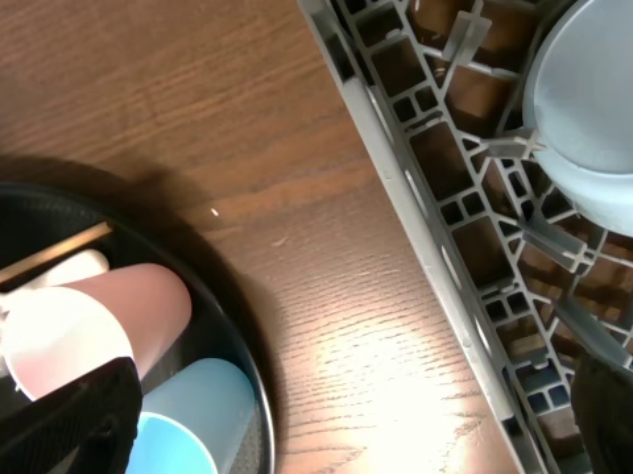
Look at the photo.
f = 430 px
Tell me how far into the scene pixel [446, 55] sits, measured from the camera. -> 22.5 cm or so.
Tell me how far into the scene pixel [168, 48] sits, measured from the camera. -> 28.4 cm or so.
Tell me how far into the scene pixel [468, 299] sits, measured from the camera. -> 19.6 cm or so.
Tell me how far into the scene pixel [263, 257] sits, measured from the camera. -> 29.9 cm or so.
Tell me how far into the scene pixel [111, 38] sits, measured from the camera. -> 29.1 cm or so.
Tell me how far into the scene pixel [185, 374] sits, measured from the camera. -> 29.3 cm or so.
